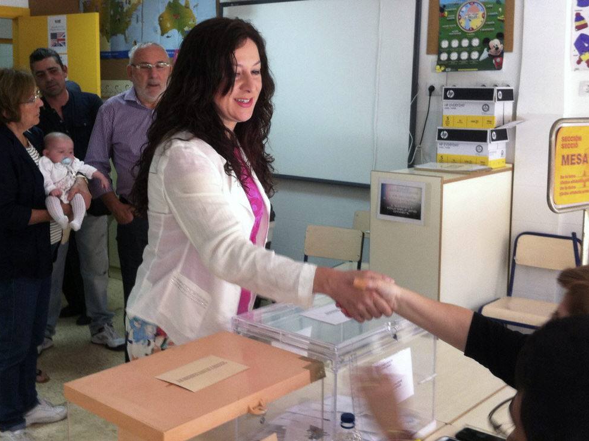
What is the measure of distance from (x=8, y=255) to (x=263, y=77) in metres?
1.63

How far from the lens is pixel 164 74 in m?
3.82

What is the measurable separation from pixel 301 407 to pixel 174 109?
745mm

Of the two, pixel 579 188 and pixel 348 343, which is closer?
pixel 348 343

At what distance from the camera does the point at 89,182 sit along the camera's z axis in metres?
3.71

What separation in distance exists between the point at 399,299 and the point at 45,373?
2.95 metres

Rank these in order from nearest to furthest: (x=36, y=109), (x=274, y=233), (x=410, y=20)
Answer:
(x=36, y=109) < (x=410, y=20) < (x=274, y=233)

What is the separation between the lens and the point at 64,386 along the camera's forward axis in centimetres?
124

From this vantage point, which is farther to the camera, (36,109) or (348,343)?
(36,109)

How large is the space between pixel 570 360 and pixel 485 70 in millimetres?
3862

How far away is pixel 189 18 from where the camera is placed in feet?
18.3

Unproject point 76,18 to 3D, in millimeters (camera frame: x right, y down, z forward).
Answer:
(-1739, -1614, 5583)

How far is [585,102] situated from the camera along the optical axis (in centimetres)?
403

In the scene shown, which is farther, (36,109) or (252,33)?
(36,109)

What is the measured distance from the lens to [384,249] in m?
4.02

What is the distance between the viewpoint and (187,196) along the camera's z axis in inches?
60.0

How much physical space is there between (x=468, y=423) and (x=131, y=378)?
0.86 metres

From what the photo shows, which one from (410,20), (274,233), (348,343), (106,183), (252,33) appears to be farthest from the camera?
(274,233)

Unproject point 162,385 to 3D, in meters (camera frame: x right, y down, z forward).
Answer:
(-0.23, 0.29, 1.22)

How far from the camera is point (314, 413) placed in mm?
1415

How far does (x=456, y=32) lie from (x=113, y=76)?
3.12 m

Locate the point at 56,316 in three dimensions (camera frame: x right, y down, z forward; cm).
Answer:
(-144, 58, 422)

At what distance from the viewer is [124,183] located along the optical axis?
3.72 metres
